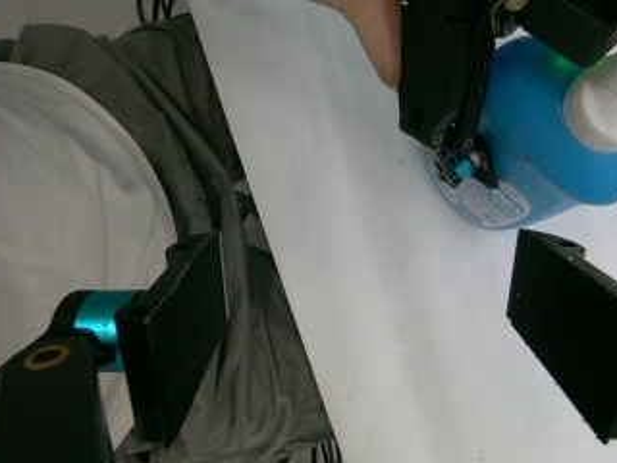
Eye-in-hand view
From this vantage point, how far off is the spot at pixel 430,438 (centimetres)?
About 31.7 centimeters from the camera.

Measure how far the spot at pixel 83,122 and the spot at pixel 51,157 are from each other. Measure in centimetres.
The distance is about 8.3 centimeters.

How far away from the viewer does the spot at pixel 147,116 sit (centimetres)?
The depth is 37.1 centimeters.

How far from the camera would you say the spot at pixel 218,163 is (centimetres)?
That's 38.9 centimeters.

